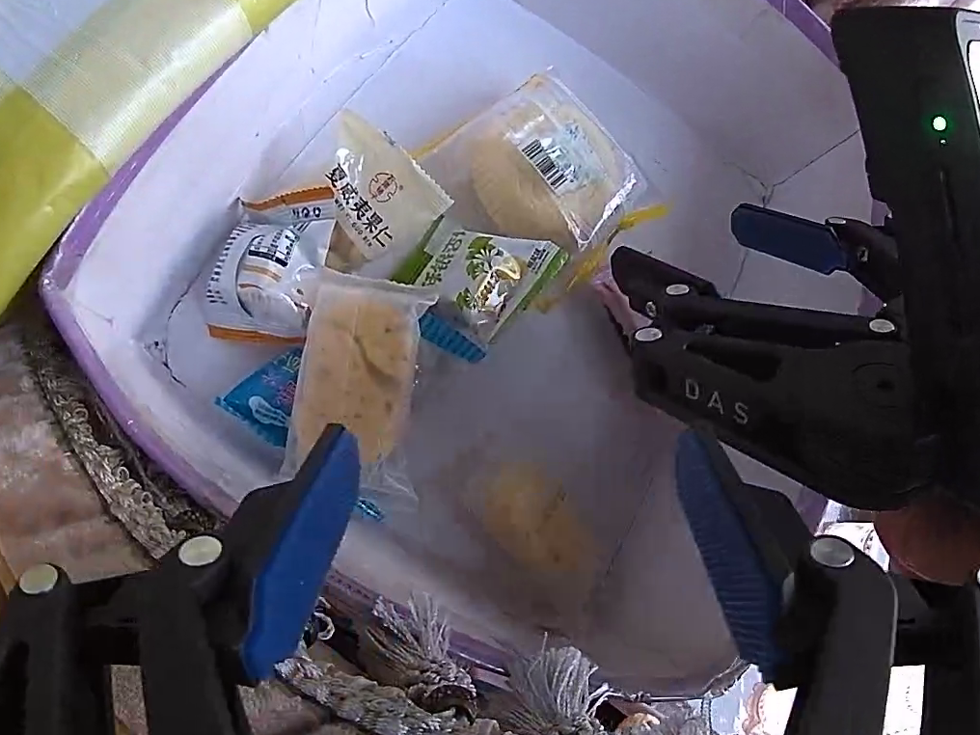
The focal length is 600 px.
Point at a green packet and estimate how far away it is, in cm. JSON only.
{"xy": [486, 277], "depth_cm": 24.6}
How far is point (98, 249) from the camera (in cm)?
14.2
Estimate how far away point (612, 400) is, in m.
0.286
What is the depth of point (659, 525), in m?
0.260
